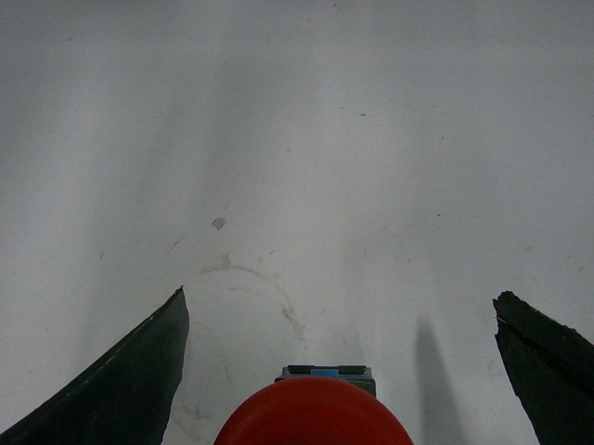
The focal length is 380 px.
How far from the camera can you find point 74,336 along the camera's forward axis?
0.457 ft

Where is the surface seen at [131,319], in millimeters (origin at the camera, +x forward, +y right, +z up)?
(139, -65, -33)

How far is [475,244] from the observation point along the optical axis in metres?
0.14

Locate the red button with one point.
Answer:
(315, 415)

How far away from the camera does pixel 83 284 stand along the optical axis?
146 millimetres

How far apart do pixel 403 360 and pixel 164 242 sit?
0.10 metres

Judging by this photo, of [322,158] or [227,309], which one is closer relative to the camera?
[227,309]

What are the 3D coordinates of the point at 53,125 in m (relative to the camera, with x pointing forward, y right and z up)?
(0.176, -0.119, 0.050)

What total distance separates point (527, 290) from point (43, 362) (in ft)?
0.58

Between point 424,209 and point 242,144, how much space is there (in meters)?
0.08

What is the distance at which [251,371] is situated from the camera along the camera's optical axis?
0.13m

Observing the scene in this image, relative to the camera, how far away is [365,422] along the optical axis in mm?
64

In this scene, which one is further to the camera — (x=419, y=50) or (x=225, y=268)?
(x=419, y=50)

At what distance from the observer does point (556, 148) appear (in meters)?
0.16

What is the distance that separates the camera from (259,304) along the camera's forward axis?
140mm

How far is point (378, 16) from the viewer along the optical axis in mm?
186

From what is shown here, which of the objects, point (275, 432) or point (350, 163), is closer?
point (275, 432)

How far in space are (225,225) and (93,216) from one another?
57 mm
